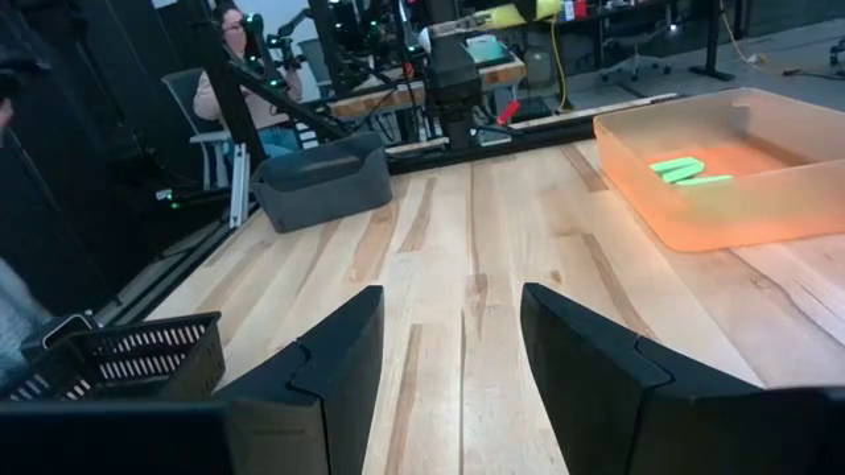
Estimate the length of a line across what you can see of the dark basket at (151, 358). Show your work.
Actual size: about 15.7 cm
Edge pixels: (30, 370), (220, 354)
Size in the image = sqrt((220 - 30)^2 + (370 - 354)^2) = 191 px
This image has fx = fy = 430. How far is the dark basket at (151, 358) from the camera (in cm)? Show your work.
Depth = focal length * actual size / size in the image = 430 * 15.7 / 191 = 35.3 cm
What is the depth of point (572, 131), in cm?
70.3
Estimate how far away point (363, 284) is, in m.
0.447
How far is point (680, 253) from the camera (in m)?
0.372
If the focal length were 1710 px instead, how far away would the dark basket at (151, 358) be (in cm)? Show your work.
Depth = focal length * actual size / size in the image = 1710 * 15.7 / 191 = 140.6 cm
